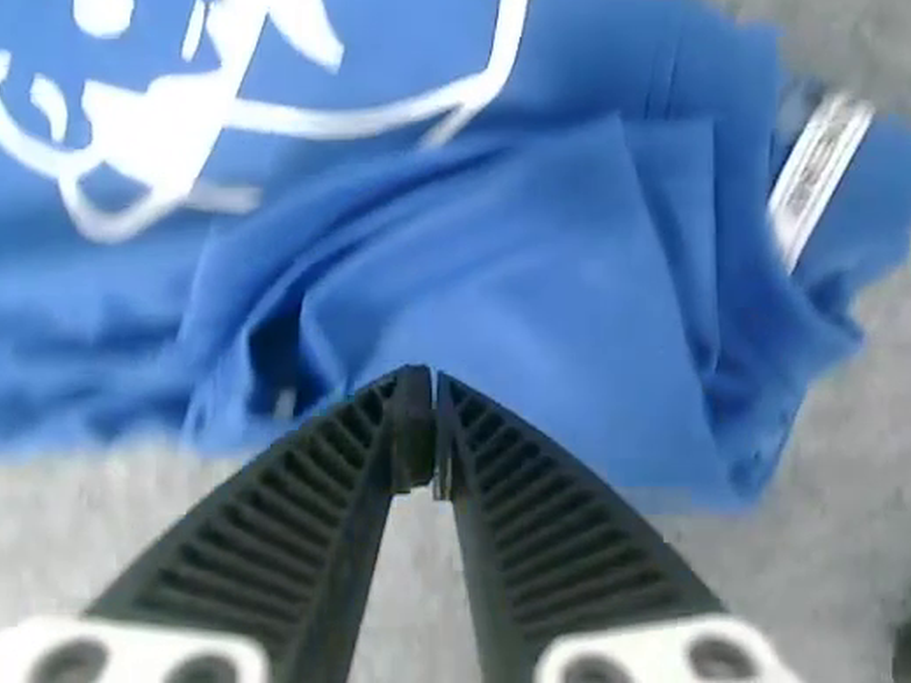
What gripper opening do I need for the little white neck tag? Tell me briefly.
My estimate is 1.3 cm.

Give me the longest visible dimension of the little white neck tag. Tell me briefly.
I'd say 3.5 cm.

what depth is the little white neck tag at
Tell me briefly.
The little white neck tag sits about 17.3 cm away.

